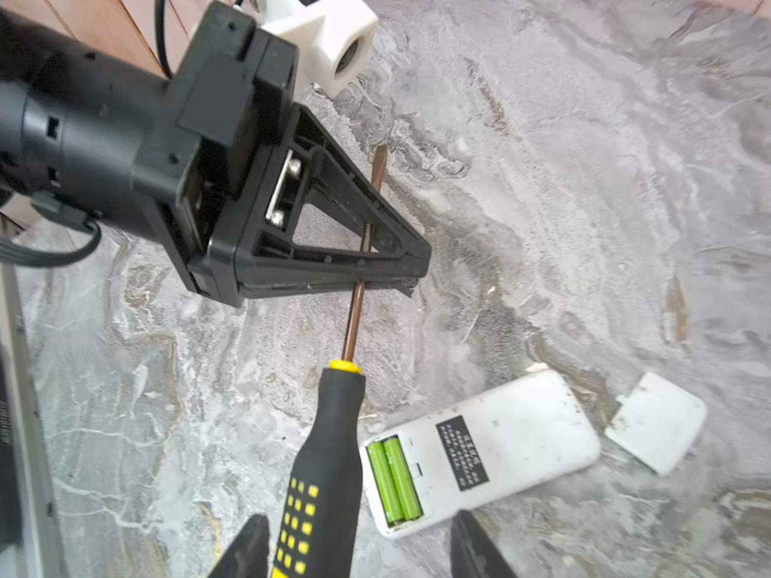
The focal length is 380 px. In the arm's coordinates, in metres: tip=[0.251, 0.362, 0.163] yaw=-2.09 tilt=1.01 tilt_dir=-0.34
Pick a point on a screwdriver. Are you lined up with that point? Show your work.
Screwdriver: pixel (311, 562)
Going straight down, the gripper lands at: (424, 541)
Offset right in the picture: about -0.024 m
Offset up in the picture: about -0.007 m
Picture right, in the arm's axes = (cos(yaw), sin(yaw)) = (cos(-2.09), sin(-2.09)) = (-0.496, -0.868)
Picture up, in the arm's axes = (-sin(yaw), cos(yaw)) = (0.868, -0.496)
Move = offset right * picture right + offset up * picture up = -0.024 * (-0.496, -0.868) + (-0.007) * (0.868, -0.496) = (0.006, 0.024) m
New position = tip + move = (0.251, 0.362) + (0.006, 0.024) = (0.257, 0.386) m
Distance to move = sqrt(0.006^2 + 0.024^2) = 0.025 m
Lined up (within 0.02 m)? 0.025 >= 0.02, so no
